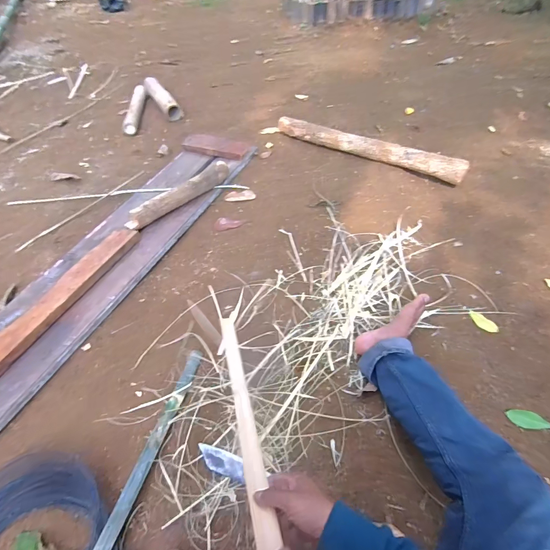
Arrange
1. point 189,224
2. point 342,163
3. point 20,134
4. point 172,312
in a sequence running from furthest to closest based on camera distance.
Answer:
point 20,134 → point 342,163 → point 189,224 → point 172,312

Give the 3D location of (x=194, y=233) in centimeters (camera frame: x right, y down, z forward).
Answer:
(-30.0, -15.2, 124.2)

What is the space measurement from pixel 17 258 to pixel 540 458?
5.276 feet

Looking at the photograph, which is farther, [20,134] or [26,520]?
[20,134]

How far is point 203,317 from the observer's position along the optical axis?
92.3 centimetres

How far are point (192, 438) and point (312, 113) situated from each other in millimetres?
1732

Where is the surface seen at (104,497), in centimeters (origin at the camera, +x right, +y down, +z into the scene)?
(-35.3, 46.1, 69.1)

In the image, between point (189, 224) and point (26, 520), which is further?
point (189, 224)

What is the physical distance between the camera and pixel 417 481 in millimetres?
679

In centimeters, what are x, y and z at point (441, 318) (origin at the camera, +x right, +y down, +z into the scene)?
(47.1, 12.4, 94.2)

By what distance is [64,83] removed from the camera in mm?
2250

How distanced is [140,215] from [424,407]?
1063 mm

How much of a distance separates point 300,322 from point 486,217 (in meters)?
0.840

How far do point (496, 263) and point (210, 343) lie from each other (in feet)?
2.990

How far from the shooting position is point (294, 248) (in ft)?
3.789

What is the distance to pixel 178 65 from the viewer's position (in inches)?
93.49

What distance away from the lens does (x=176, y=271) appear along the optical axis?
3.667 feet

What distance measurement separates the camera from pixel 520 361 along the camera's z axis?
2.737 ft

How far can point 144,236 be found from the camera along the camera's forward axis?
3.924ft

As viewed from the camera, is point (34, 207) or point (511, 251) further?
point (34, 207)

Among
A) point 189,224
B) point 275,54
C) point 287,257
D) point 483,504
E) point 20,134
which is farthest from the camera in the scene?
point 275,54

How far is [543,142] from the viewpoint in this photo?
155.8cm

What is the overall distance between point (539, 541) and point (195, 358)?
28.03 inches
